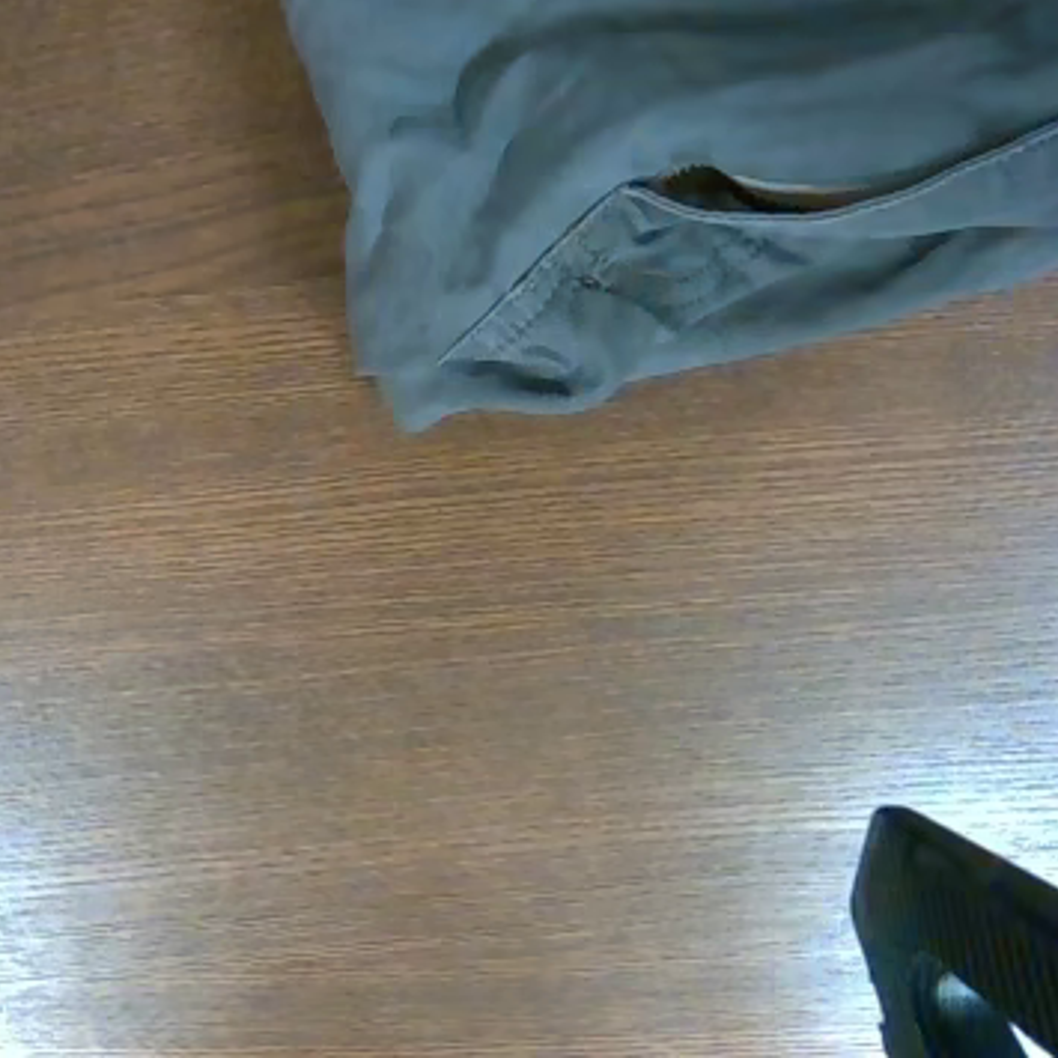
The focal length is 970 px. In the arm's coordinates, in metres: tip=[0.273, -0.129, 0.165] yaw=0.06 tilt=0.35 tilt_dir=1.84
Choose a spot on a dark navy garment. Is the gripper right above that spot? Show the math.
Dark navy garment: at (680, 174)
Where the gripper would land: (441, 574)
Offset right in the image ~ 0.051 m
Offset up in the image ~ 0.095 m
Image right, in the arm's axes = (cos(yaw), sin(yaw)) = (cos(0.06), sin(0.06)) = (0.998, 0.060)
Image up, in the arm's axes = (-sin(yaw), cos(yaw)) = (-0.060, 0.998)
Move = offset right * image right + offset up * image up = 0.051 * (0.998, 0.060) + 0.095 * (-0.060, 0.998) = (0.045, 0.098) m
Goal = tip + move = (0.273, -0.129) + (0.045, 0.098) = (0.318, -0.031) m
Length of the move = sqrt(0.045**2 + 0.098**2) = 0.108 m
Lined up (within 0.02 m)? 0.108 >= 0.02, so no
